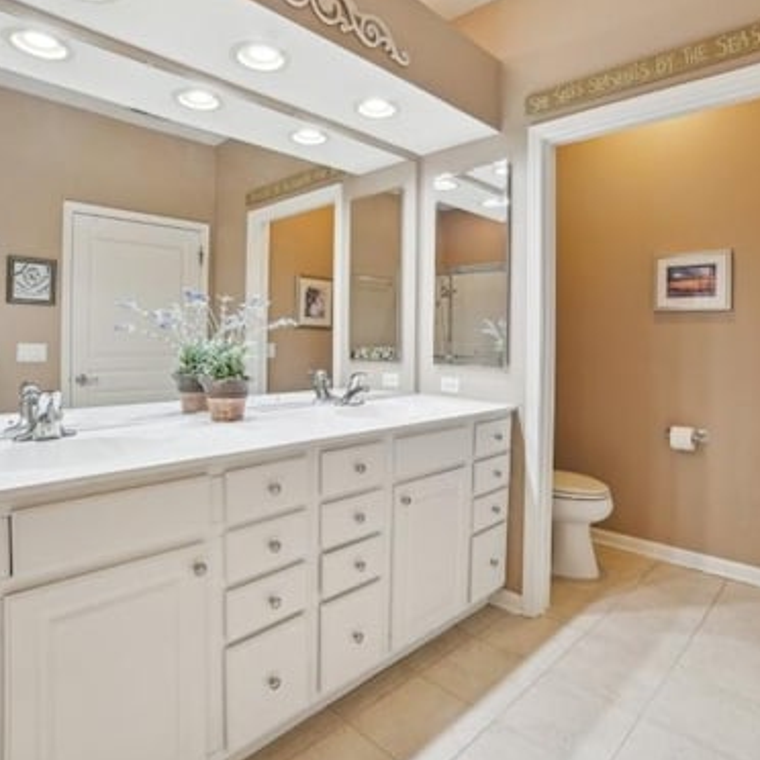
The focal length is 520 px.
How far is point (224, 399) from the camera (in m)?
1.752
